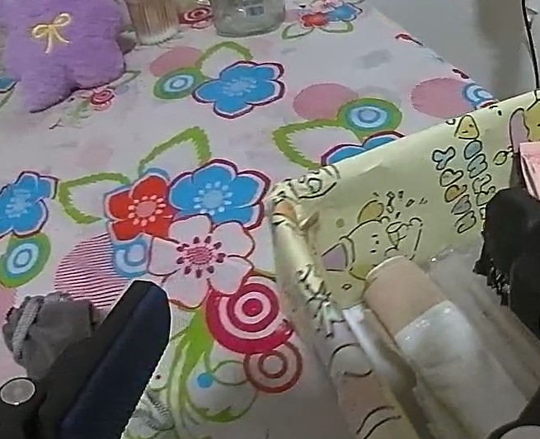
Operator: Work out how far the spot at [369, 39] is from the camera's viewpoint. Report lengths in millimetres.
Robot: Around 469 mm.
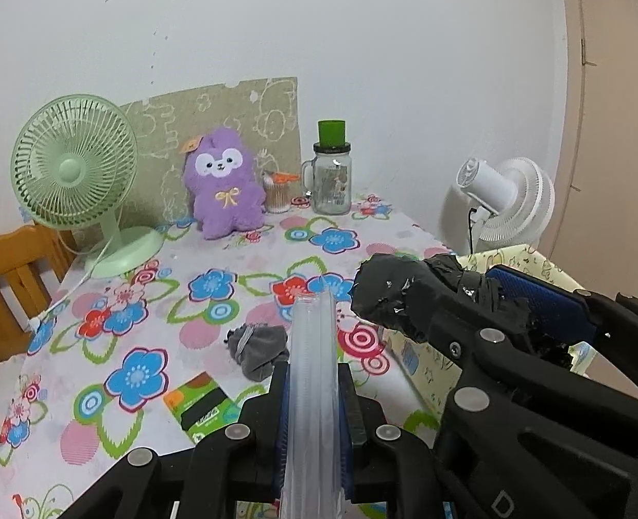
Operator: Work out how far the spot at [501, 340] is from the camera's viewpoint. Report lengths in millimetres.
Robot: Around 68 mm.
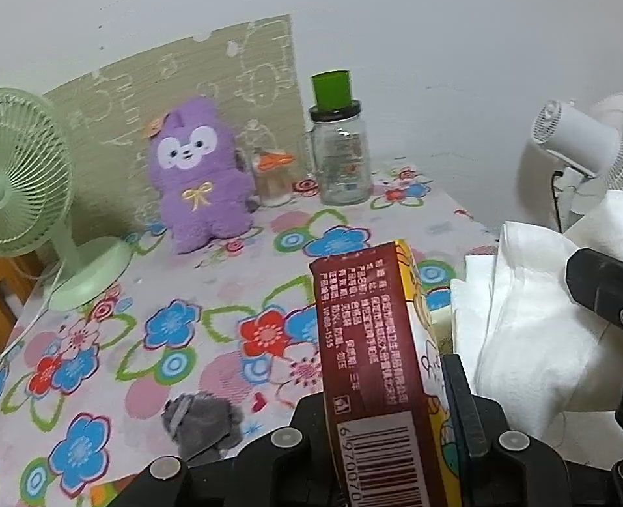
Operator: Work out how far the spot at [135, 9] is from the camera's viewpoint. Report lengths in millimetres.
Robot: Around 494 mm.
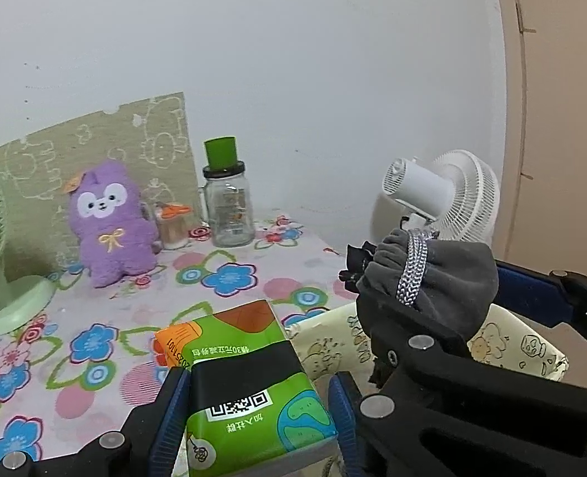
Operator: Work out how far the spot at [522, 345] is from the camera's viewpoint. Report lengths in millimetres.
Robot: Around 223 mm.
